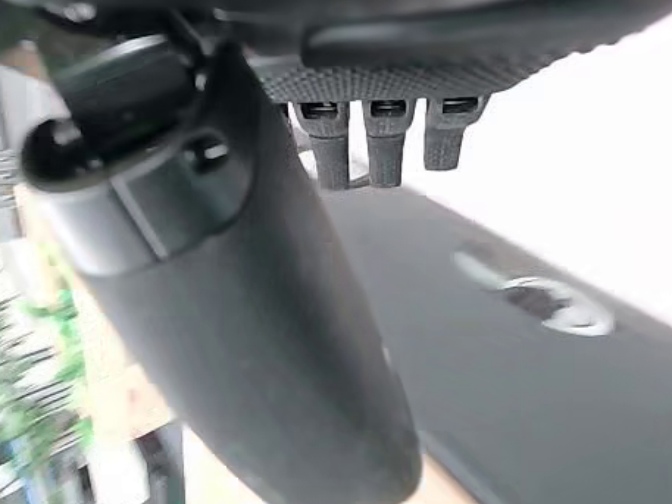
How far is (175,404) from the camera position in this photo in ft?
0.232

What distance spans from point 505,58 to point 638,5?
0.051 feet

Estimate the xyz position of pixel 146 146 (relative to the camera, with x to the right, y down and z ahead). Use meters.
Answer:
(-0.022, -0.013, 0.052)

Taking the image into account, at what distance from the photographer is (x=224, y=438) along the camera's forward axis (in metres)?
0.072

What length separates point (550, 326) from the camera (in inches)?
22.37

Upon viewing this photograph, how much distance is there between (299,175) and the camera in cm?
6.4

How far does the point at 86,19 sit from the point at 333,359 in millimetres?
56

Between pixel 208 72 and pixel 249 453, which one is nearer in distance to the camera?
pixel 208 72

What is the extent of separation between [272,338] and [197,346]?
0.034 ft

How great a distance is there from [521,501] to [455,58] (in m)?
0.417

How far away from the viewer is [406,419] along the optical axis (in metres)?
0.098

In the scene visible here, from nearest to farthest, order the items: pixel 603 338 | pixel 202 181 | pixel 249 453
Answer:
pixel 202 181
pixel 249 453
pixel 603 338

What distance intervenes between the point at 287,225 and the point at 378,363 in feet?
0.123

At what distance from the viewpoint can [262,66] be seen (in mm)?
63

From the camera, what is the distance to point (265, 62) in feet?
0.203

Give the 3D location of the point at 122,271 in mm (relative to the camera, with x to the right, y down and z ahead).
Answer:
(-26, 2, 53)

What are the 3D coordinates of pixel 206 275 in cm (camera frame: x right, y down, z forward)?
(-1.6, 0.3, 5.5)

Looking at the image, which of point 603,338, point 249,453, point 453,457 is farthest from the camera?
point 603,338

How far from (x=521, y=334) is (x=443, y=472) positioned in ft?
0.714

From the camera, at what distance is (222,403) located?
67 mm

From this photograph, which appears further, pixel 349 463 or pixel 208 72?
pixel 349 463

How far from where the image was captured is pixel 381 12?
0.163 ft

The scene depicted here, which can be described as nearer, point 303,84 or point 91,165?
point 91,165
